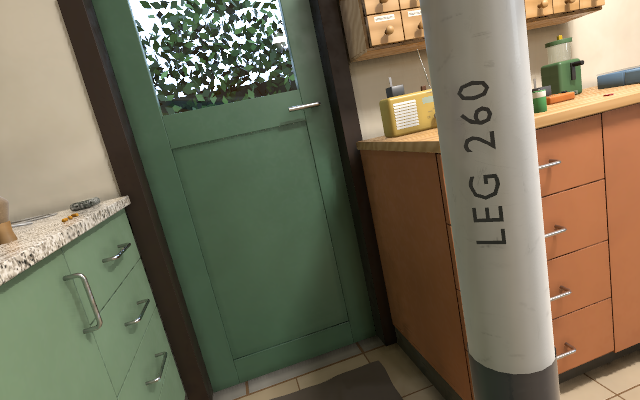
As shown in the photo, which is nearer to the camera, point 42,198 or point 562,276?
point 562,276

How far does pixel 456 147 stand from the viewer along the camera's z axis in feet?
0.63

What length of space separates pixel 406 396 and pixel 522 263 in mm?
1290

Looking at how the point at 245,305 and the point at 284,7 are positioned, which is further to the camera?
the point at 245,305

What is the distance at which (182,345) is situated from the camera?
4.468 ft

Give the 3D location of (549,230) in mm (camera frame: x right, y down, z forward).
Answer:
(631, 84, 1012)

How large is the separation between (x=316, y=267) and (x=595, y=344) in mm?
968

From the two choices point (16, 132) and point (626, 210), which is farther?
point (16, 132)

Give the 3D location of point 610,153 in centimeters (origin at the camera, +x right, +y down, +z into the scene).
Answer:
(80.9, -13.0, 102.6)

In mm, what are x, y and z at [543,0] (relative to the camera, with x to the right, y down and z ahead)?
(782, -698, 1288)

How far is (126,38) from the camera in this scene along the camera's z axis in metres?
1.25

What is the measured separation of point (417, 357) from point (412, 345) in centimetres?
4.5

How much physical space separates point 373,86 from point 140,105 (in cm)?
84.8

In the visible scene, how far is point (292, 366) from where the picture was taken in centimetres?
158.0

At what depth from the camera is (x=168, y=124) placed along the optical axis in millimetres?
1322

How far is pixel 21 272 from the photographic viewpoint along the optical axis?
57.9cm

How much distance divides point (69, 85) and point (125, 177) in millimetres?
326

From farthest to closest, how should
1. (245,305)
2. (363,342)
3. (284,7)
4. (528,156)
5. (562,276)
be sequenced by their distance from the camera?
(363,342) → (245,305) → (284,7) → (562,276) → (528,156)

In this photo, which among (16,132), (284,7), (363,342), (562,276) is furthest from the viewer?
(363,342)

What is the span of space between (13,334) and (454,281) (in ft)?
3.03

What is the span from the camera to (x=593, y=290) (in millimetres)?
1085

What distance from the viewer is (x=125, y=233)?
3.871 feet

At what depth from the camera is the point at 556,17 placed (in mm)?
1365
